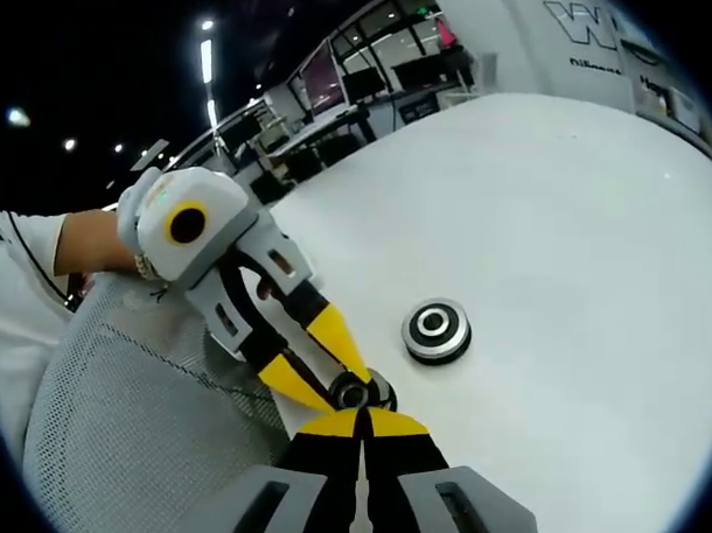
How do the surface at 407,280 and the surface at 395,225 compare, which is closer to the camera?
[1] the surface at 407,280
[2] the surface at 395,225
1
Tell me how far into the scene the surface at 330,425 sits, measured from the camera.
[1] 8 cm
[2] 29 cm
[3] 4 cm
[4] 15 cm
1
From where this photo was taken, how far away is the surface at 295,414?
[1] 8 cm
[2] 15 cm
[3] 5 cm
2
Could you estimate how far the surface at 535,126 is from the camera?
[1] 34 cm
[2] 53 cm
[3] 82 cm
1
